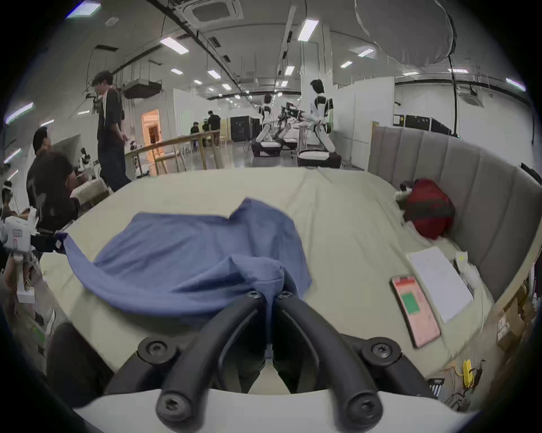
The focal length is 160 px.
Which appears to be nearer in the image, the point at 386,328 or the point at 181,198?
the point at 386,328

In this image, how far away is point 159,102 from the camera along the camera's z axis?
4.625 metres

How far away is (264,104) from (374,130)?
3.139 meters

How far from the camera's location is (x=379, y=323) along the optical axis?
199 mm

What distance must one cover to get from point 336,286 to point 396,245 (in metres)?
0.247

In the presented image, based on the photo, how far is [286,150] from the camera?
443.7 centimetres

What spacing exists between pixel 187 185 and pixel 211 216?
46.5 centimetres

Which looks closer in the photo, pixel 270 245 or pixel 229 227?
pixel 270 245

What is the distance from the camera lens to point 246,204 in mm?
470

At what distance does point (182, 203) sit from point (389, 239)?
0.765 meters

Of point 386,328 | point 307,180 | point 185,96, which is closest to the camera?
point 386,328

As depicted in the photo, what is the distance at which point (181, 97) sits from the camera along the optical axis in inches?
200.35

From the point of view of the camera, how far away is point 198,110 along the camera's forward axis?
6276 millimetres

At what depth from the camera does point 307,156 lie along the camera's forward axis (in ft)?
7.551

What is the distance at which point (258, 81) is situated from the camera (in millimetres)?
6180

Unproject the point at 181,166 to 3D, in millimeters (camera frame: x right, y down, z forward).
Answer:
(-1919, -1081, 2965)

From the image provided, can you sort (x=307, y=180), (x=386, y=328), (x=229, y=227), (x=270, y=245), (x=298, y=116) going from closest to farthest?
(x=386, y=328), (x=270, y=245), (x=229, y=227), (x=307, y=180), (x=298, y=116)

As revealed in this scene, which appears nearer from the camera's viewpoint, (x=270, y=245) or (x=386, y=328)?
(x=386, y=328)

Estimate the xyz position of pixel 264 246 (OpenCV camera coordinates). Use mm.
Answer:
(-16, 68, 361)

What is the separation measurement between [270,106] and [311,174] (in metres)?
3.178

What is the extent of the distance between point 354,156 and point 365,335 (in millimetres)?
3302

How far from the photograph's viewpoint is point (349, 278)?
298 mm

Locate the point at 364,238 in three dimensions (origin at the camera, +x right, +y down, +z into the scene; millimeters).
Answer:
(263, 61, 398)
